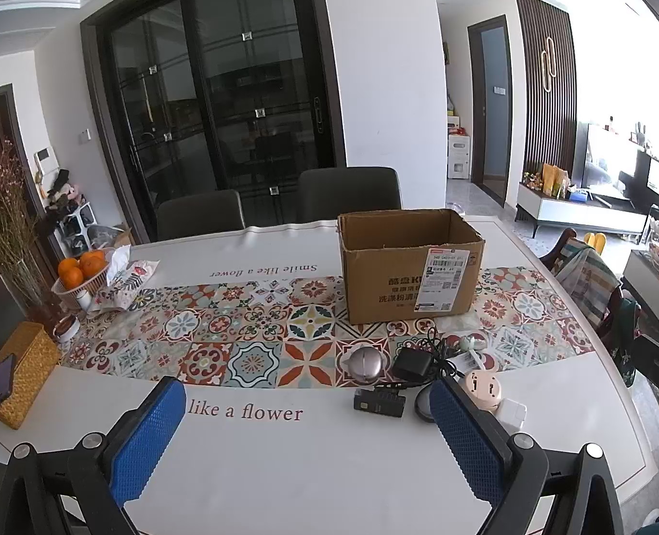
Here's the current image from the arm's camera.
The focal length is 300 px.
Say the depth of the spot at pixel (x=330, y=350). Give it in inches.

18.5 in.

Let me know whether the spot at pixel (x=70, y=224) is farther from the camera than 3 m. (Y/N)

N.

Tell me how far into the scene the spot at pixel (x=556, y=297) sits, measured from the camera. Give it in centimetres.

51.9 cm.

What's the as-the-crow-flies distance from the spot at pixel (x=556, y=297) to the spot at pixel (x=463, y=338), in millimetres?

314 mm.

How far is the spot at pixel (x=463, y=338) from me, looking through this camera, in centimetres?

43.2 cm.

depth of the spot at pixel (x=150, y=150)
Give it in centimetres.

164.6 cm.

